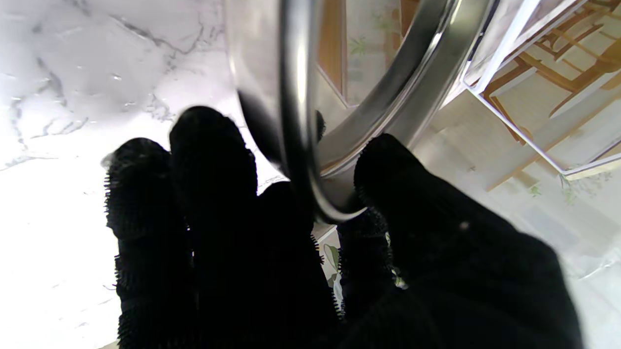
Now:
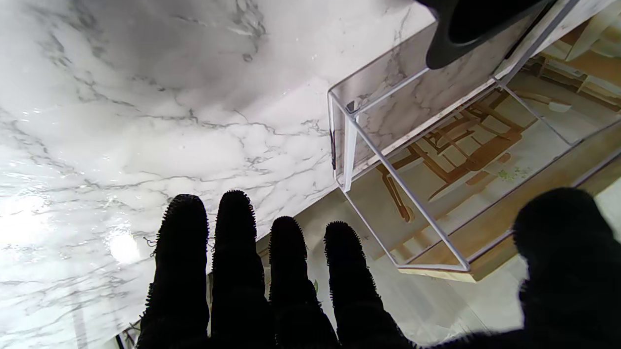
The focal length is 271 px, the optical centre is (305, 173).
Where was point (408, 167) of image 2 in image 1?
[513, 83]
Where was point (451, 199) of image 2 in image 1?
[580, 112]
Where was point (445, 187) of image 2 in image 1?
[571, 98]
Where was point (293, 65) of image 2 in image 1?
out of view
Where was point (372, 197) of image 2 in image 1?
[474, 123]
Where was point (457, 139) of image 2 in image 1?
[580, 37]
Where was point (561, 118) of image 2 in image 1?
out of view
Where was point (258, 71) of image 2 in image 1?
out of view
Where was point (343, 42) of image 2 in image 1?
out of view
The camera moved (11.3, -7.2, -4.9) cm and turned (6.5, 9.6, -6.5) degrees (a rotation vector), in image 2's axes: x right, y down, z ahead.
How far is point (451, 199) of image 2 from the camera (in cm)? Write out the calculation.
Same point in image 1: (580, 112)
Lens distortion: too large to triangulate
Estimated depth ~ 74.4 cm
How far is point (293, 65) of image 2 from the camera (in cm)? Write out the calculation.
Same point in image 1: out of view, so can't triangulate
Estimated depth ~ 18.7 cm
